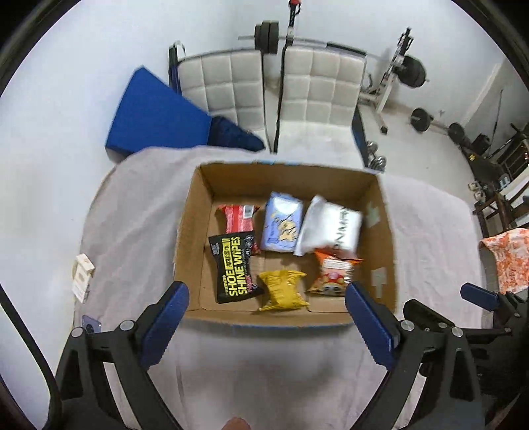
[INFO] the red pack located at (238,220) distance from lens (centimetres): 36.8
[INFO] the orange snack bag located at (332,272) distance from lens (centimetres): 31.0
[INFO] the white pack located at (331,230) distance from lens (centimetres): 32.9
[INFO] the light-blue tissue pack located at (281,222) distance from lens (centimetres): 36.0
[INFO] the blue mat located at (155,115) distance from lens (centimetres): 51.8
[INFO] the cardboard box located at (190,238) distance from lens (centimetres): 31.9
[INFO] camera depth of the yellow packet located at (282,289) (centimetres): 30.4
